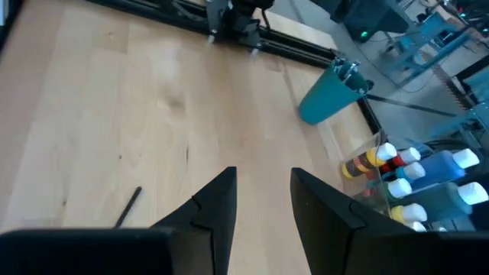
Is a rightward move in the image the correct choice for getting from the white cap seen at (472,193) to the bottle seen at (372,159)?
=> no
The arm nudges the white cap seen at (472,193) directly toward the bottle seen at (372,159). In which image direction does the white cap seen at (472,193) move, right or left?
=> left
